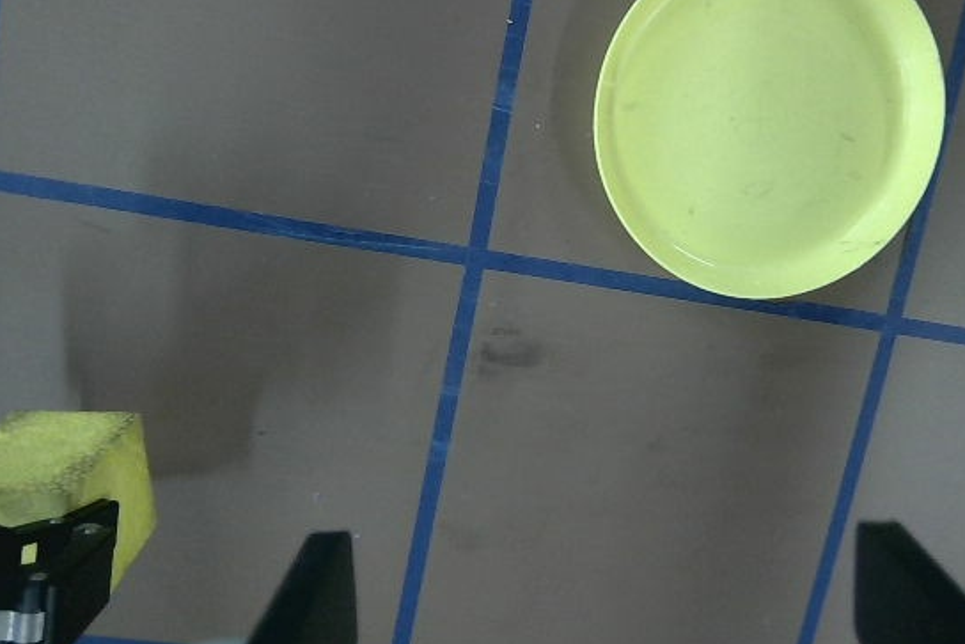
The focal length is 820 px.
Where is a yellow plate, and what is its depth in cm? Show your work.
Position in the image: (770, 96)
Edges: (595, 112), (942, 112)
Apparent size = 942 - 595 = 347 px
True size ~ 18.3 cm
Distance from the camera = focal length * true size / apparent size = 820 * 18.3 / 347 = 43.2 cm
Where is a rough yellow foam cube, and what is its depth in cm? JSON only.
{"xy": [45, 462], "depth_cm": 32.5}
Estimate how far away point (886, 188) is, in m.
0.437
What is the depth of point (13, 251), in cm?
39.5
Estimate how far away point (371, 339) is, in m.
0.425
